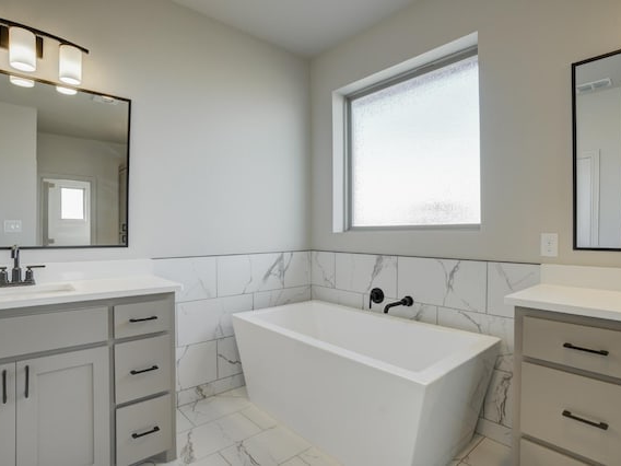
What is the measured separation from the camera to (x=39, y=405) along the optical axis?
1.44 metres

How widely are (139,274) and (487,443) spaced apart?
2.22 meters

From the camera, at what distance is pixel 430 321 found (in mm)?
2301

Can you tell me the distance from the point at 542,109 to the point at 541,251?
73 cm

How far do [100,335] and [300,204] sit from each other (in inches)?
74.2

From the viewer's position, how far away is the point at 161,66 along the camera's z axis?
2303 mm

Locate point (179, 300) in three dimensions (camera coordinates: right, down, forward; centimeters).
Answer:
(-89, 46, 238)

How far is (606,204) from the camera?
166 cm

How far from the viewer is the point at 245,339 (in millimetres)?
2296

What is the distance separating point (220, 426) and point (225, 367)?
1.71 feet

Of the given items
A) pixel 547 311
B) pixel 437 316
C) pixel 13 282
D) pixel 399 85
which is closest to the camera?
pixel 547 311

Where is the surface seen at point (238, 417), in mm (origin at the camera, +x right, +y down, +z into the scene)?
(-452, 1157, 2215)

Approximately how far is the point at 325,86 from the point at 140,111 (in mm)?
1549

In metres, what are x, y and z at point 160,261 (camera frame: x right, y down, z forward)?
(-0.98, 0.19, 2.27)

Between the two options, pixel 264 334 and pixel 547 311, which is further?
pixel 264 334

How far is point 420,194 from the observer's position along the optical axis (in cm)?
260

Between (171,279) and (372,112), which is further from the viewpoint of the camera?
(372,112)

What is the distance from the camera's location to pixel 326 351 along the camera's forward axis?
1725 mm

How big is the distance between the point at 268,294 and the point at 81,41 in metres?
2.06

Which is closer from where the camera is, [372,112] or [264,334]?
[264,334]

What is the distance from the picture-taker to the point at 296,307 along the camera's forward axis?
2770mm

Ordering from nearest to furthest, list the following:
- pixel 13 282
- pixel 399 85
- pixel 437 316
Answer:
pixel 13 282, pixel 437 316, pixel 399 85

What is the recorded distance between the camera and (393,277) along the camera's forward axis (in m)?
2.53
